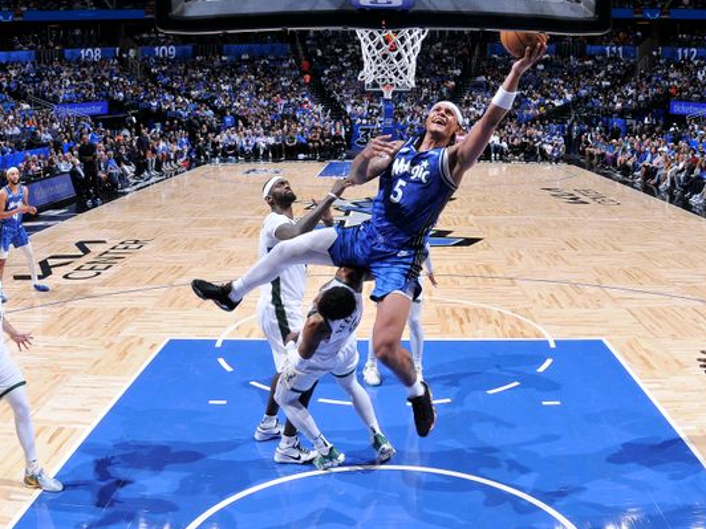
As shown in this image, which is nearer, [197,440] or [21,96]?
[197,440]

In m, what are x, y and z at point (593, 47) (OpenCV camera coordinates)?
(12.11, -10.93, 44.19)

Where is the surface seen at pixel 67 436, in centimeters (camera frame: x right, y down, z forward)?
(-224, 135, 694)

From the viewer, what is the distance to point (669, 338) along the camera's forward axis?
9.43 m

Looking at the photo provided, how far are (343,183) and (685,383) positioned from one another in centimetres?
426

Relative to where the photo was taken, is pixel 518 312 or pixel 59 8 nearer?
pixel 518 312

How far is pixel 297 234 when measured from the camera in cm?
566

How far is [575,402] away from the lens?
24.9 feet

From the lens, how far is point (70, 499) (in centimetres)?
592

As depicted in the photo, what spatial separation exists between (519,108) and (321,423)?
31.5 m

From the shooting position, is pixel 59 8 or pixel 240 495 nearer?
pixel 240 495

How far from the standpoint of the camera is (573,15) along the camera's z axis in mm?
6593

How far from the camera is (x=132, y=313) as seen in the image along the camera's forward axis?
10.7 meters

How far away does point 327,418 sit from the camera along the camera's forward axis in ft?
23.8

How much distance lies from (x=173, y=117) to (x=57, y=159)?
43.0 feet

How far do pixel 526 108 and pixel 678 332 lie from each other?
28352mm

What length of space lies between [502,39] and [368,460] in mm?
3101

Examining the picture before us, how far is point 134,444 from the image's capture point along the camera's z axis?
677 cm

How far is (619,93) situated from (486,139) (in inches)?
1369

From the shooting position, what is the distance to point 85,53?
41.4m

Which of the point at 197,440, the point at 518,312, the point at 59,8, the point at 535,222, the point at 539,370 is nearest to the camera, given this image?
the point at 197,440

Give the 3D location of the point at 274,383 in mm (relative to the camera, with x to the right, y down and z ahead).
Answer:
(-600, 910, 6713)

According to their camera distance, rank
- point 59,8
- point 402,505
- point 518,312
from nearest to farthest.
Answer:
point 402,505 < point 518,312 < point 59,8
